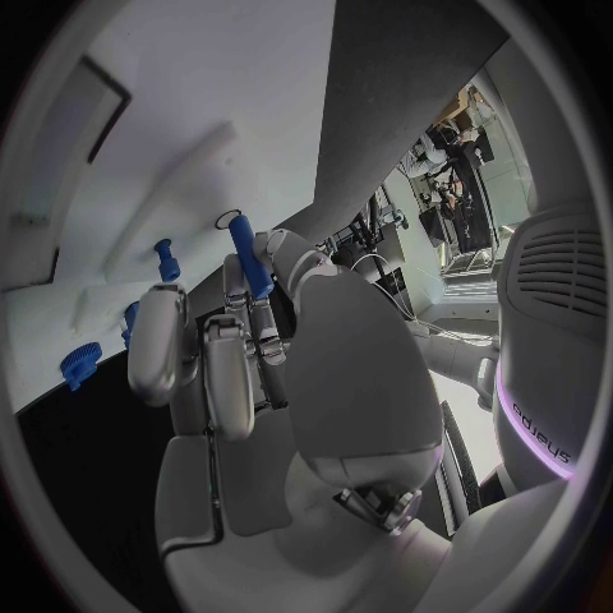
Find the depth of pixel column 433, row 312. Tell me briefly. I'd say 2612 mm.
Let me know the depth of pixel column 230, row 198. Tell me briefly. The camera is 100 mm from pixel column 230, row 198.
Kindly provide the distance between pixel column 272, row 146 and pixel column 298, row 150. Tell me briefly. Around 24 mm, point to point.
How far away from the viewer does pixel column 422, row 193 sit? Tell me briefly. Depth: 2217 mm.
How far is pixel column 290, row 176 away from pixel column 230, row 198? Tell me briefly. Best guess: 56 mm.
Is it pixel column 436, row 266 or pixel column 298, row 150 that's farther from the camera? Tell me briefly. I'd go with pixel column 436, row 266.
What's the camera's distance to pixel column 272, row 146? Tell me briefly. 85 mm from the camera.
